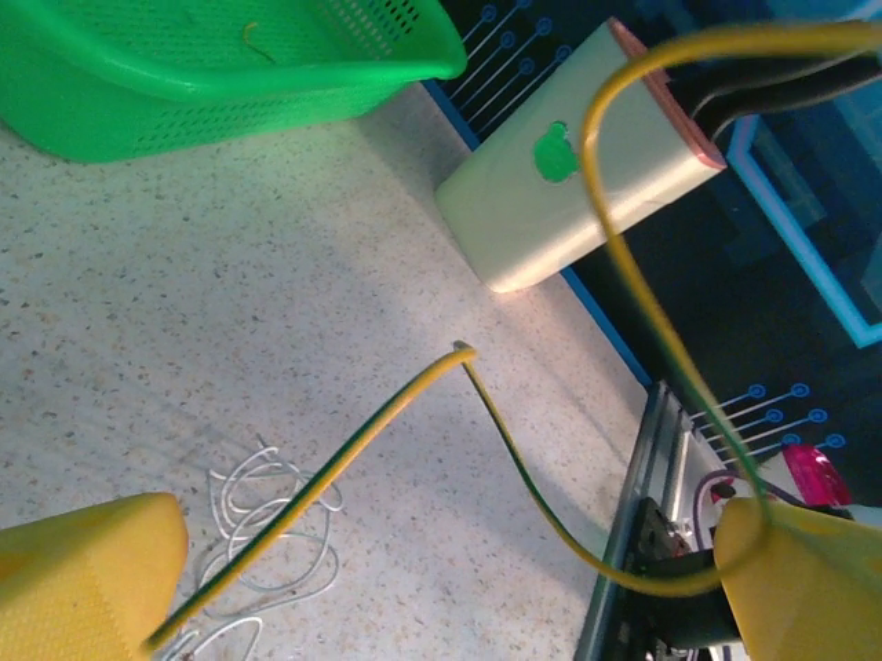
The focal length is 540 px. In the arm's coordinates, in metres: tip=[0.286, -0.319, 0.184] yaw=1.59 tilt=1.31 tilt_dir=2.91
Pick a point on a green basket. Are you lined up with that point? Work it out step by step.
Green basket: pixel (108, 79)
Where the gripper would land if lowered straight down: below the picture
Error right in the picture ≈ -0.099 m
Error up in the picture ≈ 0.157 m
Picture right, in the arm's axes = (cos(yaw), sin(yaw)) = (cos(1.59), sin(1.59)) = (-0.019, 1.000)
Picture up, in the arm's axes = (-sin(yaw), cos(yaw)) = (-1.000, -0.019)
Move = error right × picture right + error up × picture up = -0.099 × (-0.019, 1.000) + 0.157 × (-1.000, -0.019) = (-0.155, -0.102) m
Target = tip + move = (0.286, -0.319) + (-0.155, -0.102) = (0.131, -0.421) m
Length of the move = √((-0.155)² + (-0.102)²) = 0.186 m
Lined up (within 0.02 m)? 0.186 ≥ 0.02, so no
